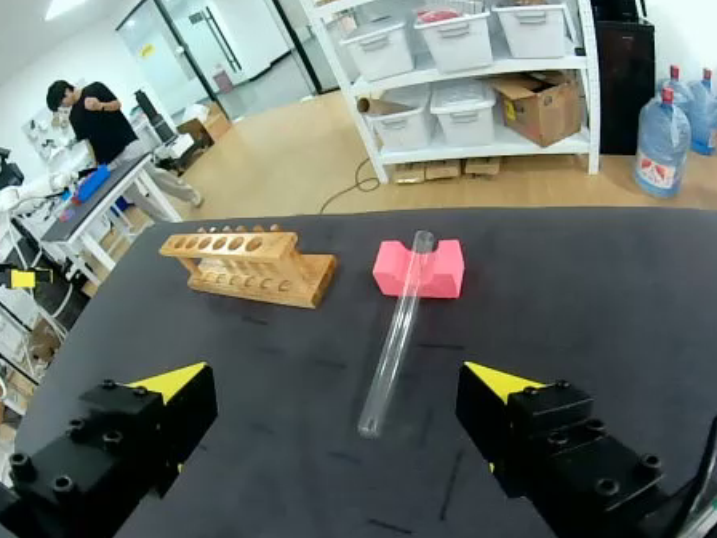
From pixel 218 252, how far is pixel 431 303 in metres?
0.24

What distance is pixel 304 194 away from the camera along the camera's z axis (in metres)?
2.09

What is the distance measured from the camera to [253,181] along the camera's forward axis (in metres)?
2.51

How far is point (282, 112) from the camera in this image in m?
3.45

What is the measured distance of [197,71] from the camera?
11.521ft

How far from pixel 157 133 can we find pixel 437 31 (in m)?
3.60

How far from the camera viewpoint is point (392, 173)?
183.3 cm

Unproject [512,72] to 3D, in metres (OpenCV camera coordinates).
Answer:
(0.750, -0.920, 1.295)

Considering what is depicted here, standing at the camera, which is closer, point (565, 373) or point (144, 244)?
point (565, 373)

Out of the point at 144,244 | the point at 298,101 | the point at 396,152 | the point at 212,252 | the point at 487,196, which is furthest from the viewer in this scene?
the point at 298,101

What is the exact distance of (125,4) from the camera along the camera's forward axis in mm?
2726

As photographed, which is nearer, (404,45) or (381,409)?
(381,409)

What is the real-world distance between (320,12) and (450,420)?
60.21 inches

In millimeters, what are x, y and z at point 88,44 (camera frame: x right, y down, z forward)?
(-3774, -3102, 2771)

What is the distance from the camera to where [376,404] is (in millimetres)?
268

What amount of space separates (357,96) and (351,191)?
0.58m

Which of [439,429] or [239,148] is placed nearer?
[439,429]

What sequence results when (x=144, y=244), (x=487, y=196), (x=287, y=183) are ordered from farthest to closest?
1. (x=287, y=183)
2. (x=487, y=196)
3. (x=144, y=244)

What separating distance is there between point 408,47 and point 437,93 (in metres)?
0.33

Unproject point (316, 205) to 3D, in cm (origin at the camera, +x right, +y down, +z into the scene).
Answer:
(-24.8, -37.0, 195.3)

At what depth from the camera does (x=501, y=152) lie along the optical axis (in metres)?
1.43

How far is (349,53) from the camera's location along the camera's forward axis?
126.0 centimetres

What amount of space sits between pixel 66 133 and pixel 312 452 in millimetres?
4728
